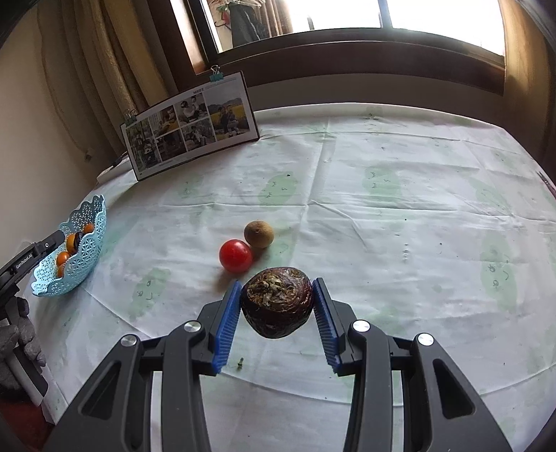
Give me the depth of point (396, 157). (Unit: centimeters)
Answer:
25.9
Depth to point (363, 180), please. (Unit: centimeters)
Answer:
23.9
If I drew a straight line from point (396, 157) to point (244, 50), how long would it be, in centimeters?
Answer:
77.7
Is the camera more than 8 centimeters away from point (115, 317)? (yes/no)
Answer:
yes
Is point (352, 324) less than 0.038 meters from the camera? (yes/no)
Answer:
no
